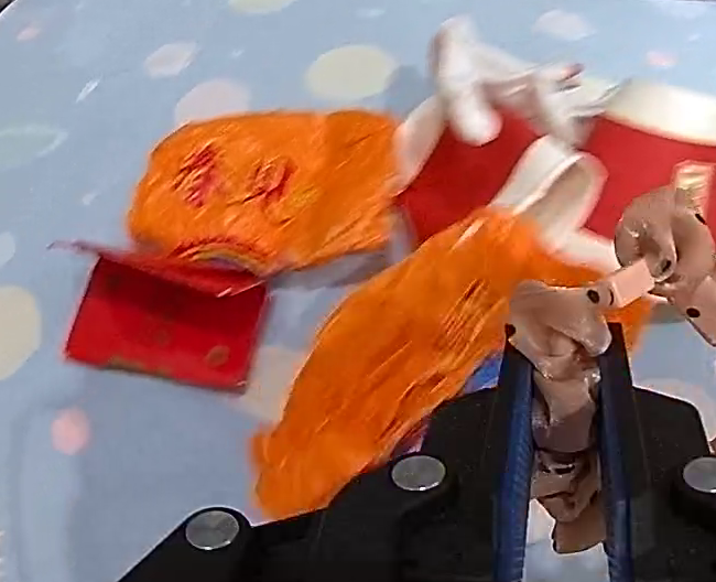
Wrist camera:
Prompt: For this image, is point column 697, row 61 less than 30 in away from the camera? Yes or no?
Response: yes

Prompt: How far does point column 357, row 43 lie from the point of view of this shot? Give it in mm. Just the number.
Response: 395

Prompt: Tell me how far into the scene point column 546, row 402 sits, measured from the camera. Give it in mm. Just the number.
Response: 112

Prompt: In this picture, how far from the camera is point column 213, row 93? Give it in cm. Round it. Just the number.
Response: 38

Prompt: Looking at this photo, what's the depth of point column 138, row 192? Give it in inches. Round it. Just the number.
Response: 12

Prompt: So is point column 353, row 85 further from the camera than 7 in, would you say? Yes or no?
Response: yes

